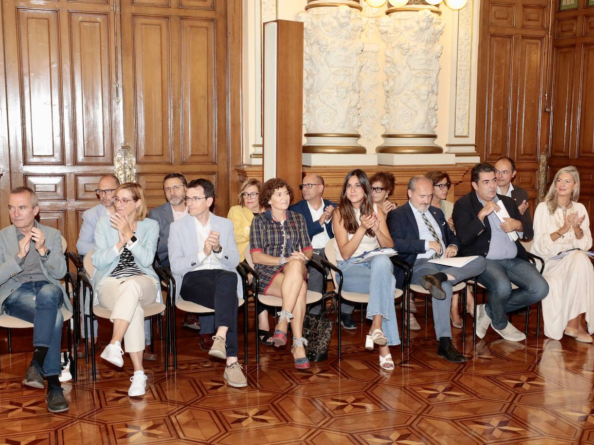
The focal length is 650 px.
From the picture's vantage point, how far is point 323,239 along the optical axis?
5.36 meters

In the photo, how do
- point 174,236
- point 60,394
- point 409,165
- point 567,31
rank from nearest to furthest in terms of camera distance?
point 60,394 < point 174,236 < point 409,165 < point 567,31

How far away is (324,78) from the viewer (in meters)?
6.01

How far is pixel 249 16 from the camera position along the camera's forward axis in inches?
243

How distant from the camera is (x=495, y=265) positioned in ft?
16.5

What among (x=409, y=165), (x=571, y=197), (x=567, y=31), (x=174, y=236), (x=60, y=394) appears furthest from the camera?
(x=567, y=31)

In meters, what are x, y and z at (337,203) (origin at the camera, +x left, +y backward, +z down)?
(-0.36, -5.80, -0.17)

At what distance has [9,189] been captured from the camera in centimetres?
603

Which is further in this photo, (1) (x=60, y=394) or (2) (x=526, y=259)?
(2) (x=526, y=259)

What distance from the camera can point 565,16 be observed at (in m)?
7.61

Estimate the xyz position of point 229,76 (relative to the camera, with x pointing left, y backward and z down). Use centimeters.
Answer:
(67, -647, -146)

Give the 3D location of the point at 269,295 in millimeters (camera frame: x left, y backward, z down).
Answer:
(191, -4479, 504)

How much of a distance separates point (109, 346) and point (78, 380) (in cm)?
47

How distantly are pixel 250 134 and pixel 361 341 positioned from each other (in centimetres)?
242

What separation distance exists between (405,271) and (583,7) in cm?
470

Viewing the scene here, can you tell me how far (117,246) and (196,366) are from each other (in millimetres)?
982

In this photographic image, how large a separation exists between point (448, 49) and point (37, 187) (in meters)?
4.32

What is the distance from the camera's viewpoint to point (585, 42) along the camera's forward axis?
7473mm

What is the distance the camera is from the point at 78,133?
244 inches

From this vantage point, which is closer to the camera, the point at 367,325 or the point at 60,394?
the point at 60,394

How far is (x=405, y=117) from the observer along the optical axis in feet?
21.1

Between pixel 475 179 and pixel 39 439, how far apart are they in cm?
355

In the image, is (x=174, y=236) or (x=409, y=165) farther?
(x=409, y=165)
